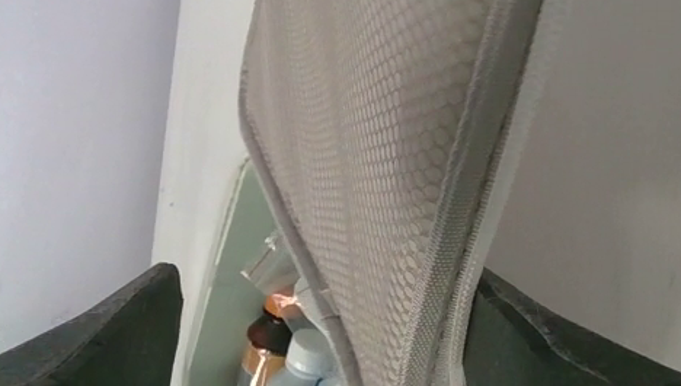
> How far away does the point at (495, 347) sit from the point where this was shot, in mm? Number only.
114
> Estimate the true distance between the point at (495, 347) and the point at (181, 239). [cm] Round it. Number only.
72
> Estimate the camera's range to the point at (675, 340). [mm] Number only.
215
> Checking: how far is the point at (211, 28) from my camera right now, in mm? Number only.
741
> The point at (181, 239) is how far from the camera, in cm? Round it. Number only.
79
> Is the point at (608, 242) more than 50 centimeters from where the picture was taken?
No
